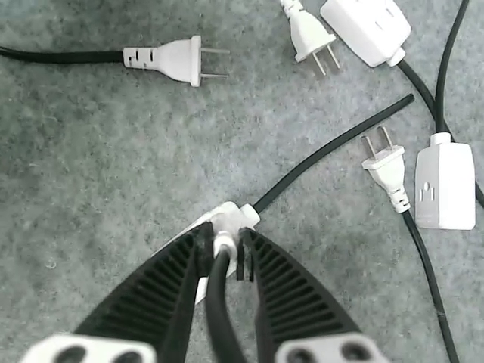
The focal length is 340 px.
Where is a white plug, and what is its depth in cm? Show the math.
Position in the image: (444, 173)
Endpoints: (445, 132), (445, 228)
Span in pixels = 228 - 132 = 96 px
Real span ≈ 5.7 cm
Distance = focal length · real span / span in pixels = 340 · 5.7 / 96 = 20.2 cm
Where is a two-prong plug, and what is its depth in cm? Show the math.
Position in the image: (386, 165)
Endpoints: (375, 181), (403, 160)
Span in pixels = √((403 - 375)² + (181 - 160)²) = 35 px
Real span ≈ 2.0 cm
Distance = focal length · real span / span in pixels = 340 · 2.0 / 35 = 19.4 cm
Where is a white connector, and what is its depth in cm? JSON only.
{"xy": [177, 58], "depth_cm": 17.1}
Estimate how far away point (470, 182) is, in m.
0.195
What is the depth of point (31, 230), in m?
0.159
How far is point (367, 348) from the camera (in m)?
0.074
